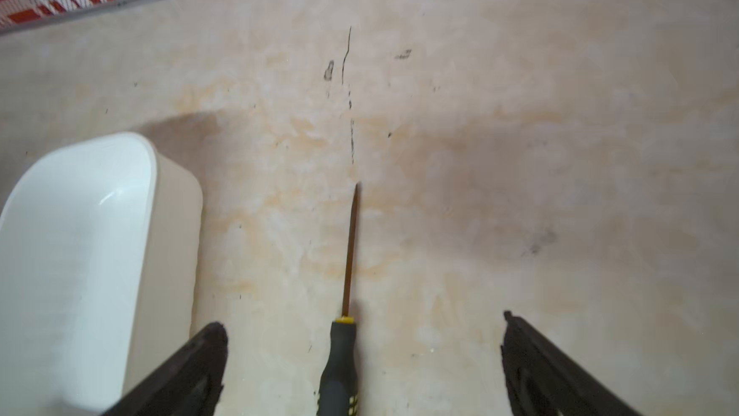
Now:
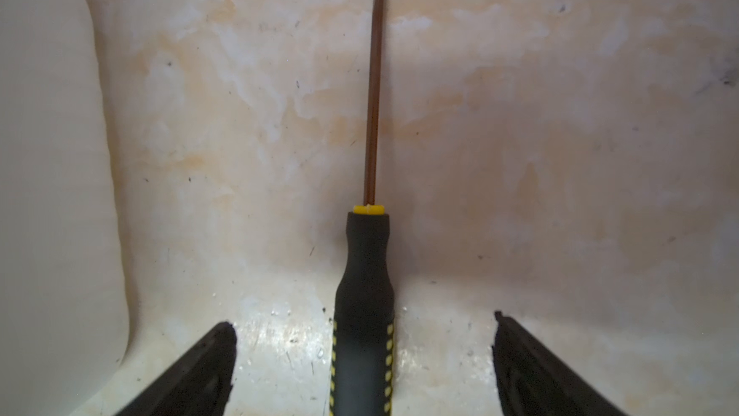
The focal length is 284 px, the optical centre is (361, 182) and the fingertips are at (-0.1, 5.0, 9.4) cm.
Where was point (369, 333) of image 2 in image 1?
[337, 380]
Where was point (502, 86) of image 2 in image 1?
[419, 249]
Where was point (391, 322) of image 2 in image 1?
[353, 395]
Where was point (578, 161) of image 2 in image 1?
[464, 293]
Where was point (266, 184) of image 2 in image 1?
[286, 302]
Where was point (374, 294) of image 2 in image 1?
[342, 361]
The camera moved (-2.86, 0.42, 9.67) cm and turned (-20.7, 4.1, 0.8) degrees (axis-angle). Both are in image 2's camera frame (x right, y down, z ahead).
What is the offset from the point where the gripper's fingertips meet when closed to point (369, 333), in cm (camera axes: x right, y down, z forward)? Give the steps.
Same point in image 1: (337, 380)
Lens distortion: small, but non-square pixels can throw off triangulation
Depth by eye ≈ 10.1 cm
Right of the camera ≈ 0.3 cm
Down from the camera ≈ 5.1 cm
Offset = (right, down, depth) − fingertips = (0.3, 5.1, 10.1) − (-0.1, 5.0, 9.4) = (0.4, 0.1, 0.7) cm
Between the fingers? maybe
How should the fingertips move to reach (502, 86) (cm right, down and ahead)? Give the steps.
Same point in image 1: (419, 249)
Lens distortion: small
Corrected for the turn = (419, 249) rotated by (20.7, -4.1, -0.8) degrees = (397, 144)
Shift in x = 397 − 502 = -105 px
Pixels from centre = 397 − 361 = 36 px
Depth = (focal length × move right − pixels from centre × move ahead) ÷ shift = (284 × (-2.86) − 36 × 9.67) ÷ (-105) = (-812.24 − 348.12) ÷ (-105) = -1160.36 ÷ (-105) = 11.1 cm
Right of the camera ≈ 5.5 cm
Down from the camera ≈ -3.5 cm
Offset = (right, down, depth) − fingertips = (5.5, -3.5, 11.1) − (-0.1, 5.0, 9.4) = (5.6, -8.5, 1.7) cm
Between the fingers? no
